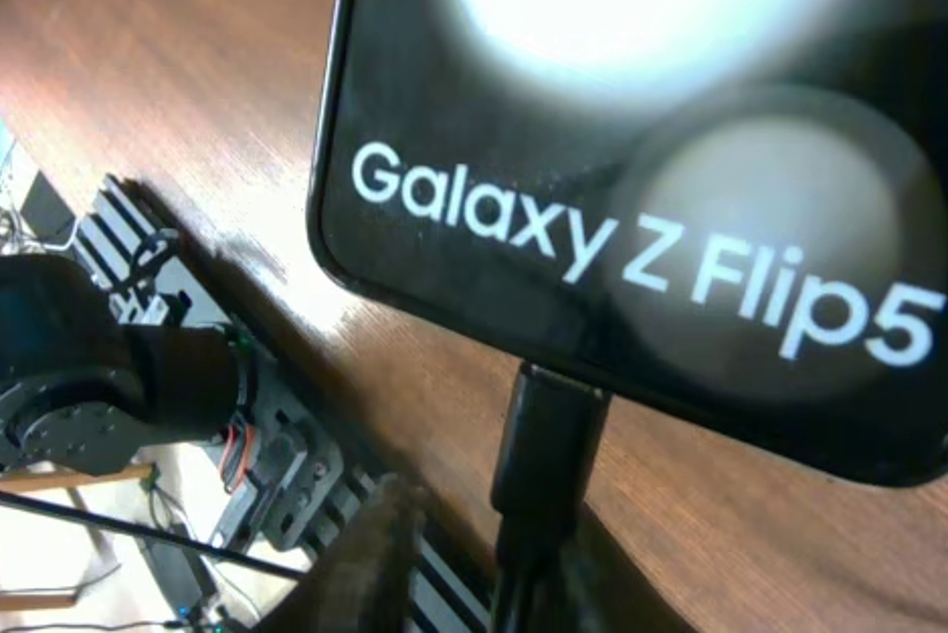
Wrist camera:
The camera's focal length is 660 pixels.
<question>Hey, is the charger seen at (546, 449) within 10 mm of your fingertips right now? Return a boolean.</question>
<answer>false</answer>
